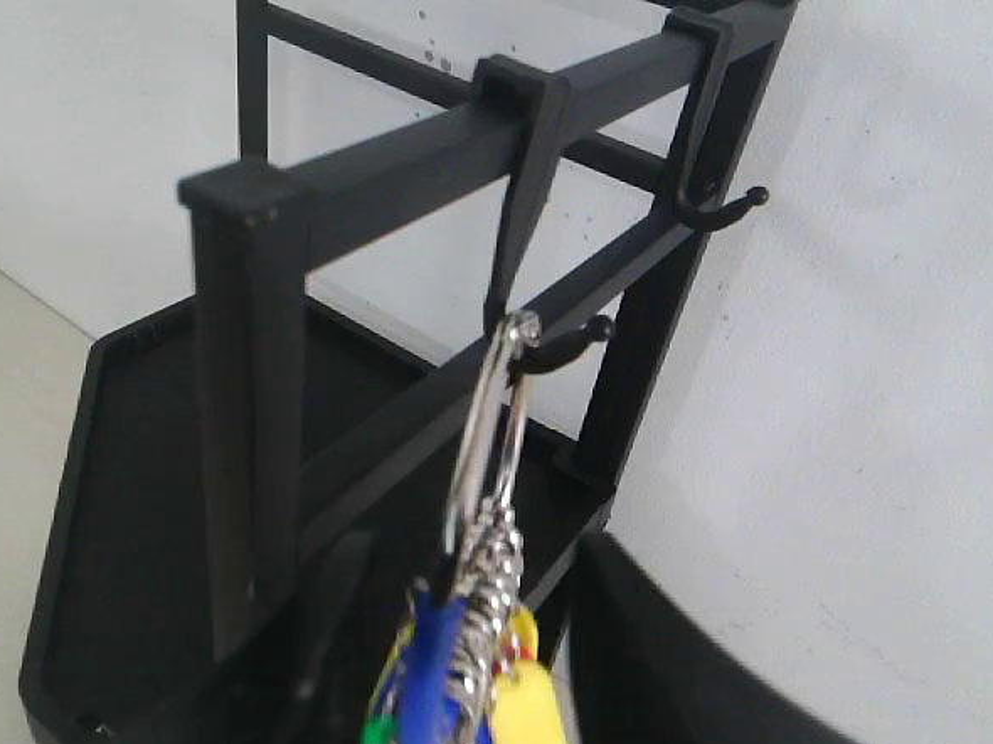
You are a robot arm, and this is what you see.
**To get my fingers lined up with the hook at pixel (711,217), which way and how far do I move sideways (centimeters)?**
6.4 cm to the right, roughly.

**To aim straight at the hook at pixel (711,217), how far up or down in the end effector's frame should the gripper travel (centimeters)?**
You need 3.1 cm up.

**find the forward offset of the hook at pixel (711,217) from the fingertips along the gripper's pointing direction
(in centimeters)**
12.7 cm ahead.

